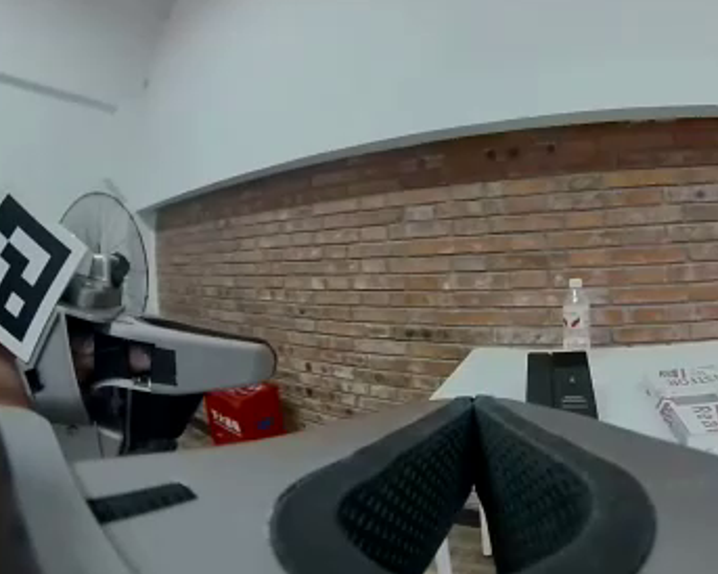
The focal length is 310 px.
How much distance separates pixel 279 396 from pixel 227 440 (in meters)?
0.313

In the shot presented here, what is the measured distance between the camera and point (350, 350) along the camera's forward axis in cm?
129.1

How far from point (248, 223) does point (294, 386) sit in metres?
0.799

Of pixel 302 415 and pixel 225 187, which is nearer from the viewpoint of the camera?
pixel 302 415

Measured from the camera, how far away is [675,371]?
1.402ft

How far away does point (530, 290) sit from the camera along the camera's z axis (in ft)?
2.826

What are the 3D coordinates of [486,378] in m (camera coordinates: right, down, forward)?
(0.305, 0.237, 0.741)

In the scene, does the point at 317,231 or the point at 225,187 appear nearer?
the point at 317,231

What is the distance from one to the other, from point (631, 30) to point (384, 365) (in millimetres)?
1383

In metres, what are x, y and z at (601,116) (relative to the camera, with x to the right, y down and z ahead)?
(0.623, -0.461, 0.596)

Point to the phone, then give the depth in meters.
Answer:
(559, 384), 0.476 meters

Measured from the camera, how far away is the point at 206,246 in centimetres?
185.7

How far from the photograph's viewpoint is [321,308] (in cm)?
136.0

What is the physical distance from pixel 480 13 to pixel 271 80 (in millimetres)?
925

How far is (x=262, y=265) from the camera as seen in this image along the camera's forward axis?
5.117 feet

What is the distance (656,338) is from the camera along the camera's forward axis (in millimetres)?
648

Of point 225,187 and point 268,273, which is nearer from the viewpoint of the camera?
point 268,273

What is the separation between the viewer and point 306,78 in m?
1.142
